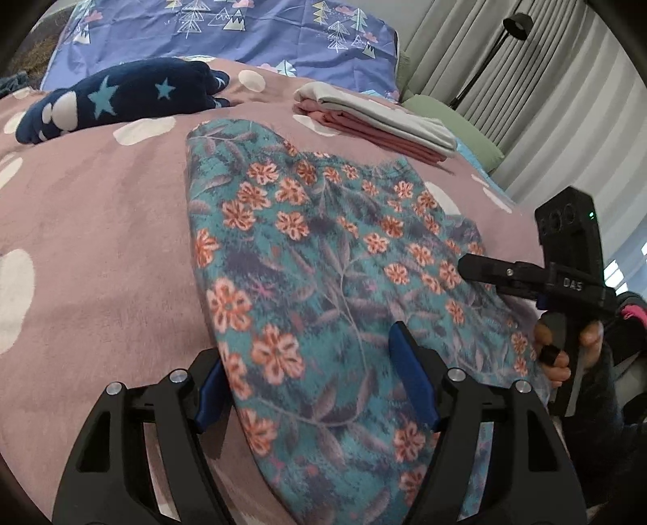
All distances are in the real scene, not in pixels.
Measure the straight-line distance from the spot at [416, 398] to the spot at [337, 51].
119.5 centimeters

Would you say the spot at [302, 236] or the spot at [343, 356] is farther from the camera?
the spot at [302, 236]

I want to know how far the spot at [450, 115] is from the spot at [343, 356].
123.5 centimeters

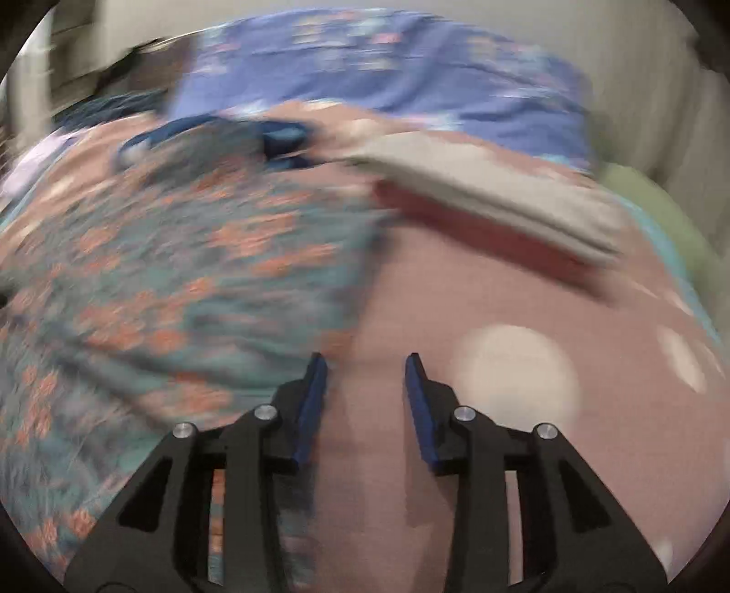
Measure the straight-line distance from the spot at [449, 71] to the spot at [332, 85].
38.3 centimeters

Would you say the spot at [449, 71] or the spot at [227, 247] is farther from the camera?
the spot at [449, 71]

I want to know how far the spot at [430, 437] is from the spot at [227, 247].
16.9 centimeters

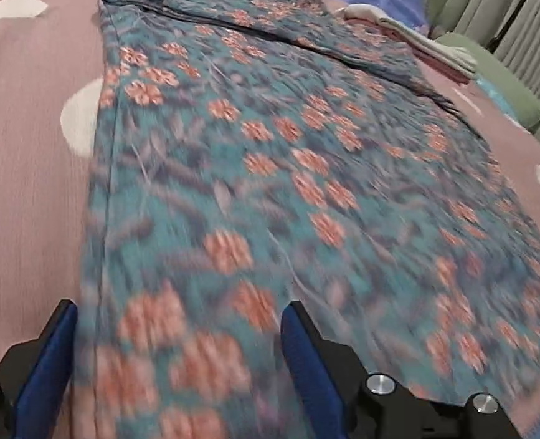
Measure the straight-line distance from the spot at [22, 323] to the spot at [79, 97].
12.6 centimeters

Would you say the spot at [283, 153] or the spot at [196, 27] is farther from the camera?
the spot at [196, 27]

I want to know how far the spot at [452, 262] is from the spot at [19, 21].
32.9 centimeters

